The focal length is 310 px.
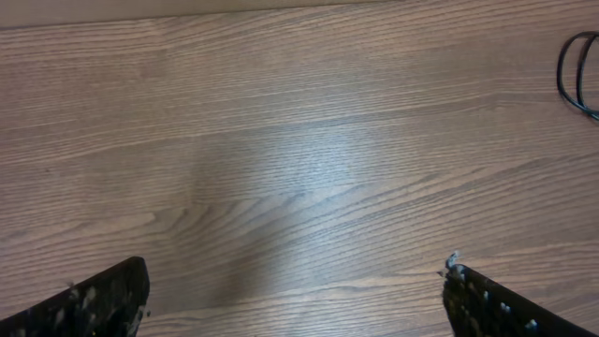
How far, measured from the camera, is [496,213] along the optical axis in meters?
0.418

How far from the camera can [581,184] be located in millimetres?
435

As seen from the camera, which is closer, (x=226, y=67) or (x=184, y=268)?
(x=184, y=268)

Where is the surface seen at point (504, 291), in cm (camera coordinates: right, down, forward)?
(4.9, 3.0, 7.3)

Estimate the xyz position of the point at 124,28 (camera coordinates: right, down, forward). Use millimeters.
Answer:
(-231, -184, 393)

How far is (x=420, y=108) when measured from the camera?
0.424 m

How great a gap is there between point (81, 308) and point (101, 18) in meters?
0.441

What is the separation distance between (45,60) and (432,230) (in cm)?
54.5

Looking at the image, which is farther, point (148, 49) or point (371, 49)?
point (371, 49)

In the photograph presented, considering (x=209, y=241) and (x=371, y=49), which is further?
(x=371, y=49)

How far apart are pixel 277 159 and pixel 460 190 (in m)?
0.254

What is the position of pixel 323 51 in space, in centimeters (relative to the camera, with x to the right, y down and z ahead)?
(3.1, -16.3, 41.8)

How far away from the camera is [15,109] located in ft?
1.209

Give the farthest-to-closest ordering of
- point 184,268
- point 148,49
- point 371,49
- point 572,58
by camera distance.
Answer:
point 572,58 → point 371,49 → point 148,49 → point 184,268

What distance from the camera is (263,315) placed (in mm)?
372

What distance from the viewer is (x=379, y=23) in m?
0.431

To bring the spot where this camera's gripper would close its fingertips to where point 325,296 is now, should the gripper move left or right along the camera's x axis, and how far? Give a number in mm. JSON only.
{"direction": "right", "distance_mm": 31}

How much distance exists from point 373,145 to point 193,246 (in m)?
0.266

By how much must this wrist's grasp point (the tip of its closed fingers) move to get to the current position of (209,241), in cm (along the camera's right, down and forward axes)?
(-11.3, 5.5, 28.0)

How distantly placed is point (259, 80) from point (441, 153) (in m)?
0.267

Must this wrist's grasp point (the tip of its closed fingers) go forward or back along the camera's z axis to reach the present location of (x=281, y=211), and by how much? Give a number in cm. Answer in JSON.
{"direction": "forward", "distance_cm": 29.3}

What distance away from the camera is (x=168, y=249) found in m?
0.369

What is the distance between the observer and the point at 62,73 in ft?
1.243

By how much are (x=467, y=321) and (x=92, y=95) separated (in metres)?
0.449

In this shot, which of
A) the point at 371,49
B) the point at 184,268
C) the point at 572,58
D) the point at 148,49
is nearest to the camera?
the point at 184,268

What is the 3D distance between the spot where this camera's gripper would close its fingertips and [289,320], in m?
0.319

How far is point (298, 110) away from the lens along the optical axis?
40.5 cm
